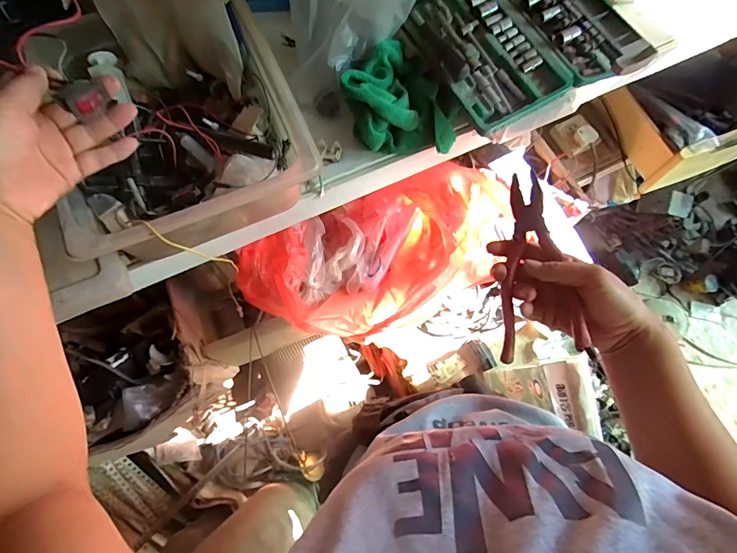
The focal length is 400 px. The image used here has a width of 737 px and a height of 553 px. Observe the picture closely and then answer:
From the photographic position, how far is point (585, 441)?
285mm

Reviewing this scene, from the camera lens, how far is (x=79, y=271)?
41.8cm

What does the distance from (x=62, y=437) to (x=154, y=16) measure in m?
0.46

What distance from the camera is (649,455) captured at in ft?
1.20

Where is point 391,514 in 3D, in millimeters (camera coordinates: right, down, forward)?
(14, 143, 240)

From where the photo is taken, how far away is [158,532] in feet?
3.75

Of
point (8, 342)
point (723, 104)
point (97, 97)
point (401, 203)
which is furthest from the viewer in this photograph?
point (723, 104)

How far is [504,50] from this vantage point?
0.48m

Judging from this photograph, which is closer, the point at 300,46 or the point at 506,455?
the point at 506,455

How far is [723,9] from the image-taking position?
2.053 feet

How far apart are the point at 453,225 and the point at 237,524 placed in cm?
76.0

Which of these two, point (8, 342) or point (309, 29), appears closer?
point (8, 342)

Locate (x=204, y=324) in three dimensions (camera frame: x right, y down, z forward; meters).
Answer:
(-0.306, 0.089, 0.749)

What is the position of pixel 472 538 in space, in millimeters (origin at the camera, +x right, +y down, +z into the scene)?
(57, 144, 221)

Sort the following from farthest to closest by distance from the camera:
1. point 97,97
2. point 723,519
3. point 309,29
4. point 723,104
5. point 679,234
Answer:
point 679,234, point 723,104, point 309,29, point 97,97, point 723,519

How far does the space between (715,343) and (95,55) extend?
192.3cm

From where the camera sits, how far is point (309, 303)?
650 millimetres

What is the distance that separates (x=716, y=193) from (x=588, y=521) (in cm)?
182.7

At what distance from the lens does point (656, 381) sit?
1.178ft

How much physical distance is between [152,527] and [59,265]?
3.520 feet

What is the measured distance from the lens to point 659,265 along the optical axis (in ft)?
4.87

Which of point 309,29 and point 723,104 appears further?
point 723,104

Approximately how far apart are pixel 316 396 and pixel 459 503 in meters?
1.06
